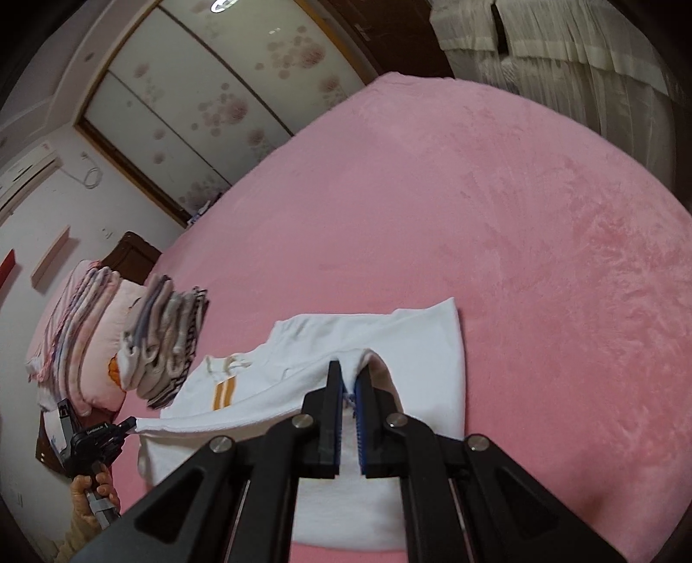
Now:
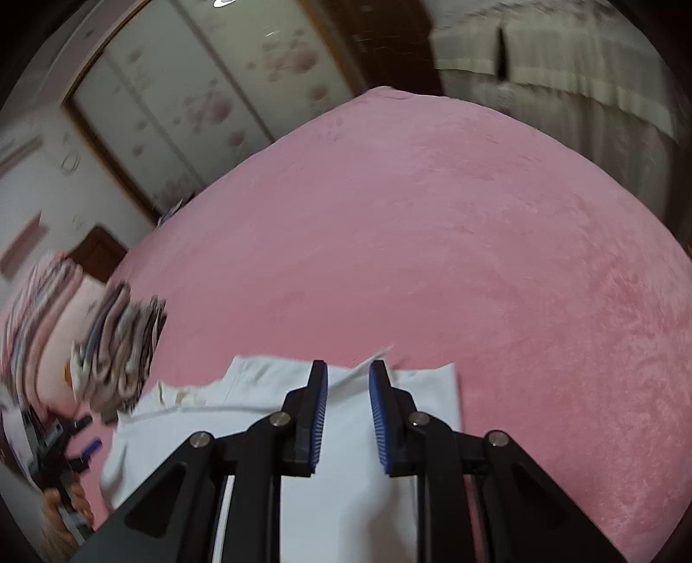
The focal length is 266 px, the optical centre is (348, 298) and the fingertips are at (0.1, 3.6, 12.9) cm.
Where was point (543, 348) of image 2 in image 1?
[531, 283]
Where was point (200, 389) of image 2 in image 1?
[247, 353]
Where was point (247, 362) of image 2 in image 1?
[288, 321]
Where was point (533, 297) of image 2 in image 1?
[522, 243]
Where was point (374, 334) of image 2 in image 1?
[394, 285]
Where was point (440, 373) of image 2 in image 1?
[445, 307]
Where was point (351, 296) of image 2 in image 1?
[374, 259]
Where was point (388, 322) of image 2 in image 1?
[404, 275]
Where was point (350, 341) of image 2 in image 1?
[375, 293]
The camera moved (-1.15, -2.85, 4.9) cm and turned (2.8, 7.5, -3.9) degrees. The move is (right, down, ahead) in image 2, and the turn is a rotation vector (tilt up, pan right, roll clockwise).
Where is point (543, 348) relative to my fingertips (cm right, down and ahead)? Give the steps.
In image 1: (531, 283)
Lens distortion: too large to triangulate
Depth by eye ≈ 14.7 cm
Right of the camera ≈ 13.7 cm
Down from the camera ≈ 3.5 cm
Offset = (right, down, depth) - fingertips = (13.7, 3.5, 14.7) - (0.1, 3.6, 12.9) = (13.6, -0.1, 1.8) cm
Between the fingers? no
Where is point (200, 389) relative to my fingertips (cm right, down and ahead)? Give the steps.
In image 1: (247, 353)
Lens distortion: too large to triangulate
Depth by eye ≈ 27.7 cm
Right of the camera ≈ -18.1 cm
Down from the camera ≈ 11.2 cm
Offset = (right, down, depth) - fingertips = (-18.1, 11.2, 27.7) - (0.1, 3.6, 12.9) = (-18.2, 7.6, 14.8) cm
Between the fingers? no
